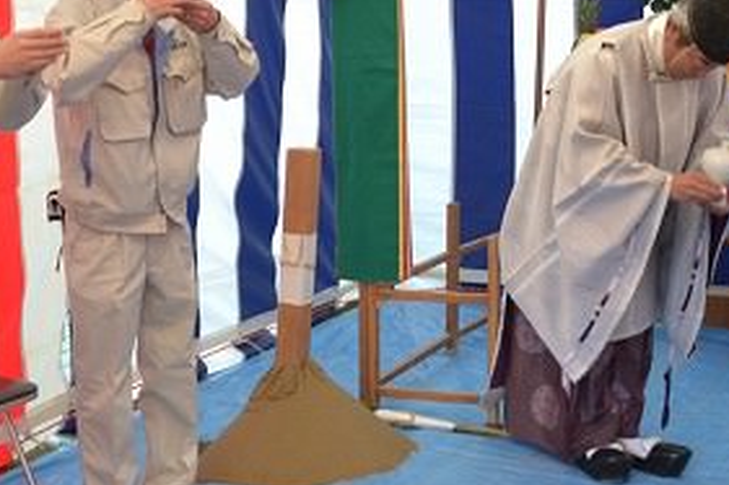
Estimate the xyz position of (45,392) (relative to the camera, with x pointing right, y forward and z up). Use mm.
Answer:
(-1017, 4598, -480)

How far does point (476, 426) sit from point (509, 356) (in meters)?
0.27

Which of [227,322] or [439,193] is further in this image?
[439,193]

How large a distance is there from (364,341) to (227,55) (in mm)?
1463

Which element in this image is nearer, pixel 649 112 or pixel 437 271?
pixel 649 112

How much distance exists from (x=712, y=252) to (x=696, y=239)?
0.12 meters

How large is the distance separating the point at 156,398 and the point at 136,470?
7.7 inches

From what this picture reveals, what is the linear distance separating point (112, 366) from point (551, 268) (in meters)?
1.41

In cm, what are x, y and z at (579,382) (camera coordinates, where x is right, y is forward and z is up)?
(64, 439, -42)

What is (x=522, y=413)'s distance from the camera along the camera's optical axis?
453 cm

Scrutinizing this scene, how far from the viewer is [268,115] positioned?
5.75 metres

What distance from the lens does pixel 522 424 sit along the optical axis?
453cm

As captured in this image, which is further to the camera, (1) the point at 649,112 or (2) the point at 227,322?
(2) the point at 227,322

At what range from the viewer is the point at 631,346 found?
444 cm

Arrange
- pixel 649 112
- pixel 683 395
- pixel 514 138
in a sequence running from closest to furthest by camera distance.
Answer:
pixel 649 112 → pixel 683 395 → pixel 514 138

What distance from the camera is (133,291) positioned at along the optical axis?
142 inches

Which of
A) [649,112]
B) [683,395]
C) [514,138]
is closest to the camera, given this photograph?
[649,112]

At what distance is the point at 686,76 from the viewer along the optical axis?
4078mm

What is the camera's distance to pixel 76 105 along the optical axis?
3.51m

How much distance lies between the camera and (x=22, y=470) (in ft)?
13.1

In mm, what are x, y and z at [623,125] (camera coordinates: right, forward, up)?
(734, 4210, 333)

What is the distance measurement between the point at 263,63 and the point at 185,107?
6.99 feet

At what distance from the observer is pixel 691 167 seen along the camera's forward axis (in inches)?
169
